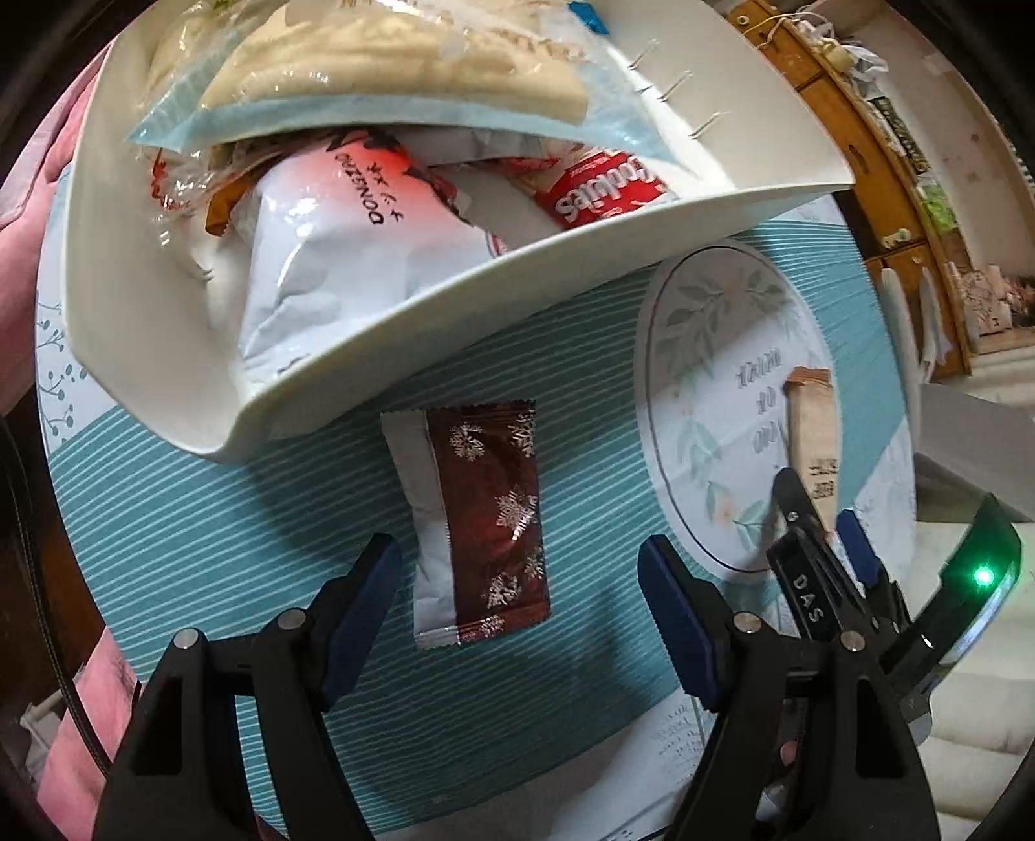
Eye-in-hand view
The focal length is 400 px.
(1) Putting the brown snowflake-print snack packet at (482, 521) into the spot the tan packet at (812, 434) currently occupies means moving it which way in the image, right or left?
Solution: Right.
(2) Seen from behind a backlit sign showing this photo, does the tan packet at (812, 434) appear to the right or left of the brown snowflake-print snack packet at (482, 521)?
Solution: Left.
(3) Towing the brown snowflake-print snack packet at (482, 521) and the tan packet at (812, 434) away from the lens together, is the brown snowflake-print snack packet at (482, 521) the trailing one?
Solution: Yes.
